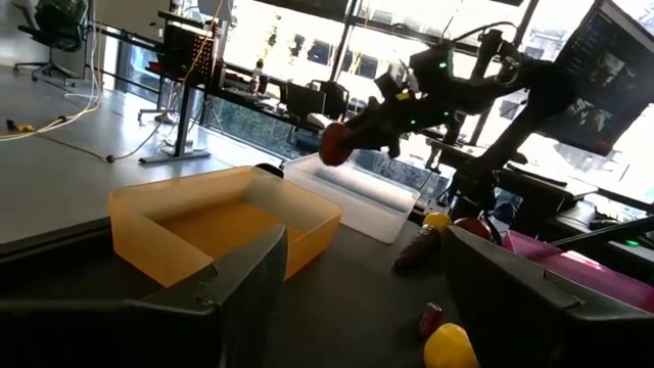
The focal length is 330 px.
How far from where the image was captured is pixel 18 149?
2219 millimetres

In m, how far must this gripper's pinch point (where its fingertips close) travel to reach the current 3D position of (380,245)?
0.485

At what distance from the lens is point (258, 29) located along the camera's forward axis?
3.604 metres

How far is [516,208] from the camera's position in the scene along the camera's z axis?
1016mm

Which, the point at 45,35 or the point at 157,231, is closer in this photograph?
the point at 157,231

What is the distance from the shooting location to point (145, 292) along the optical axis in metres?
0.327

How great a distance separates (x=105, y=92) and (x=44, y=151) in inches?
73.95

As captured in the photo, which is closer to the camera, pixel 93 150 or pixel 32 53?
pixel 93 150

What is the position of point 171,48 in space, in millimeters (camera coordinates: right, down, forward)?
(-1057, -923, 2183)

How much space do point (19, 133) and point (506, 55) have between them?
317.2 centimetres

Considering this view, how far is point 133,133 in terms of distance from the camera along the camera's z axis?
315.2 centimetres

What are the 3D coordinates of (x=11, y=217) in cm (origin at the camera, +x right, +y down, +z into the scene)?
(-154.5, 14.5, 159.0)

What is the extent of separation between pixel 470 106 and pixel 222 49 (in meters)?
2.048

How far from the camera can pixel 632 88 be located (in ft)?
3.680

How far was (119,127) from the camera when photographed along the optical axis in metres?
3.205

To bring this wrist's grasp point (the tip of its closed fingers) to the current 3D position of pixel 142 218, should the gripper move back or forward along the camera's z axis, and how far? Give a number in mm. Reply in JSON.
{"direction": "forward", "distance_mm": 211}

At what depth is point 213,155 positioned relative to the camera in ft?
10.638

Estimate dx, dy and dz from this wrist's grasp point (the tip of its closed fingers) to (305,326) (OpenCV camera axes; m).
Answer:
(-0.037, 0.127, 0.238)

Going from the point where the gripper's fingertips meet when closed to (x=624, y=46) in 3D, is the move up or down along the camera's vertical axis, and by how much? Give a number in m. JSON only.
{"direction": "up", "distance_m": 0.435}

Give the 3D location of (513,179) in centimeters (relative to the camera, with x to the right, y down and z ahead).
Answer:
(53.9, -2.4, 96.8)

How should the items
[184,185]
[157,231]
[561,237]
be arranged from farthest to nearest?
1. [561,237]
2. [184,185]
3. [157,231]

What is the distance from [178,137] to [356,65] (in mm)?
1889

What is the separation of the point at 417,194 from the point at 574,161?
3.004 m

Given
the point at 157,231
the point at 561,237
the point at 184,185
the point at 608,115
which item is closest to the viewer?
the point at 157,231

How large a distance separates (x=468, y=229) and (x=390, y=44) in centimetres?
309.2

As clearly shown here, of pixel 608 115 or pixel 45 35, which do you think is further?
pixel 45 35

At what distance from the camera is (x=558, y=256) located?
2.125 ft
